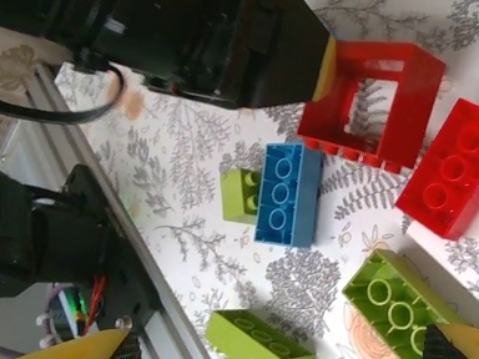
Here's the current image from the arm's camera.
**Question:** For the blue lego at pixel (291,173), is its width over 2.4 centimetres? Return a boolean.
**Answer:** True

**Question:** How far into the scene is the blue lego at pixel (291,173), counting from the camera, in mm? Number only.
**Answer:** 301

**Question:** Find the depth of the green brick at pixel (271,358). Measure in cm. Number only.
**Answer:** 27.3

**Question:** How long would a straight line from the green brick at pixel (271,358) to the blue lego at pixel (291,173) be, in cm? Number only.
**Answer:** 10.8

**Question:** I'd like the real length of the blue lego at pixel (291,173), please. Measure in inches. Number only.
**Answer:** 2.5

